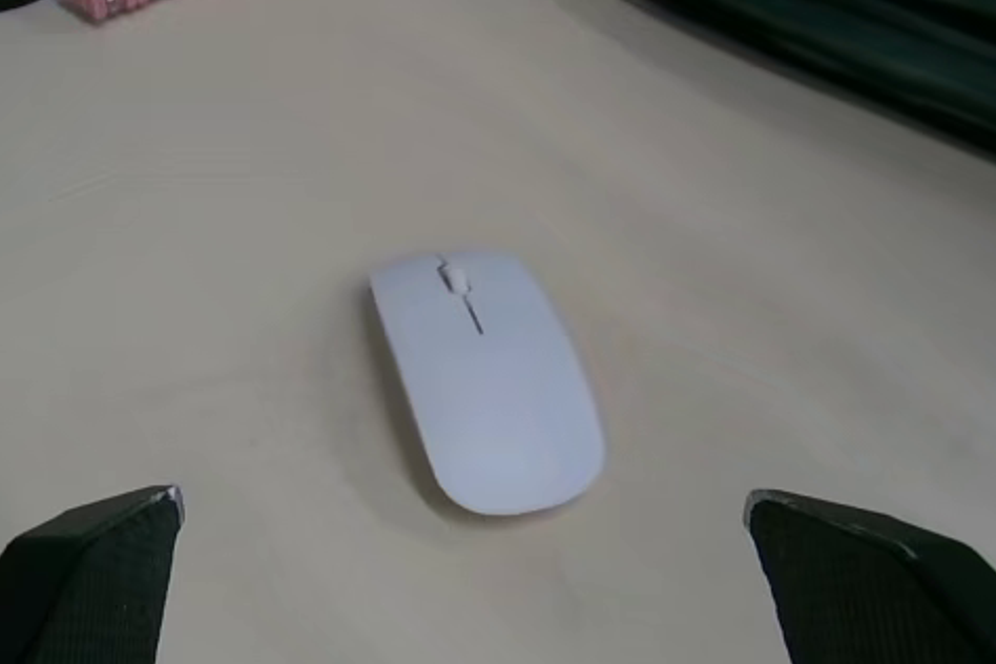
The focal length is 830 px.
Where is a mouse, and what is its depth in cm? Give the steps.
Pixel: (484, 381)
Endpoints: (411, 407), (574, 351)
Apparent span = √((574 - 411)² + (407 - 351)²) = 172 px
True span ≈ 5.7 cm
Depth = focal length × true span / apparent span = 830 × 5.7 / 172 = 27.5 cm
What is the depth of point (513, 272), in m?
0.29
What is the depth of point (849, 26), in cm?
37.7
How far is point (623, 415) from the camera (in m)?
0.26
